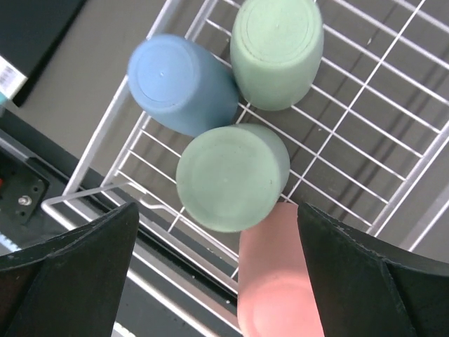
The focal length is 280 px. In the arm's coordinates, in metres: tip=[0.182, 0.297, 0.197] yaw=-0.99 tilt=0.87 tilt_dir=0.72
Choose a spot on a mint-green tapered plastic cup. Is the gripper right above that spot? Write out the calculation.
Mint-green tapered plastic cup: pixel (231, 175)
Spot straight below the gripper: (219, 206)
Error right in the picture ≈ 0.007 m
Error up in the picture ≈ 0.017 m
Picture right, in the arm's axes = (cos(yaw), sin(yaw)) = (cos(-0.99), sin(-0.99)) = (0.549, -0.836)
Picture up, in the arm's axes = (-sin(yaw), cos(yaw)) = (0.836, 0.549)
Move = error right × picture right + error up × picture up = 0.007 × (0.549, -0.836) + 0.017 × (0.836, 0.549) = (0.018, 0.003) m
Goal = tip + move = (0.182, 0.297) + (0.018, 0.003) = (0.200, 0.300) m
Length of the move = √(0.018² + 0.003²) = 0.018 m
Lined up (within 0.02 m)? 0.018 < 0.02, so yes
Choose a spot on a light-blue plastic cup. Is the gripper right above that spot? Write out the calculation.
Light-blue plastic cup: pixel (179, 84)
Spot straight below the gripper: (219, 206)
Error right in the picture ≈ -0.031 m
Error up in the picture ≈ 0.075 m
Picture right, in the arm's axes = (cos(yaw), sin(yaw)) = (cos(-0.99), sin(-0.99)) = (0.549, -0.836)
Picture up, in the arm's axes = (-sin(yaw), cos(yaw)) = (0.836, 0.549)
Move = error right × picture right + error up × picture up = -0.031 × (0.549, -0.836) + 0.075 × (0.836, 0.549) = (0.046, 0.067) m
Goal = tip + move = (0.182, 0.297) + (0.046, 0.067) = (0.228, 0.364) m
Length of the move = √(0.046² + 0.067²) = 0.081 m
Lined up (within 0.02 m)? 0.081 ≥ 0.02, so no
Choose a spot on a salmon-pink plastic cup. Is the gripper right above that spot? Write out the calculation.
Salmon-pink plastic cup: pixel (280, 281)
Spot straight below the gripper: (219, 206)
Error right in the picture ≈ 0.034 m
Error up in the picture ≈ -0.041 m
Picture right, in the arm's axes = (cos(yaw), sin(yaw)) = (cos(-0.99), sin(-0.99)) = (0.549, -0.836)
Picture up, in the arm's axes = (-sin(yaw), cos(yaw)) = (0.836, 0.549)
Move = error right × picture right + error up × picture up = 0.034 × (0.549, -0.836) + (-0.041) × (0.836, 0.549) = (-0.016, -0.051) m
Goal = tip + move = (0.182, 0.297) + (-0.016, -0.051) = (0.166, 0.246) m
Length of the move = √((-0.016)² + (-0.051)²) = 0.053 m
Lined up (within 0.02 m)? 0.053 ≥ 0.02, so no
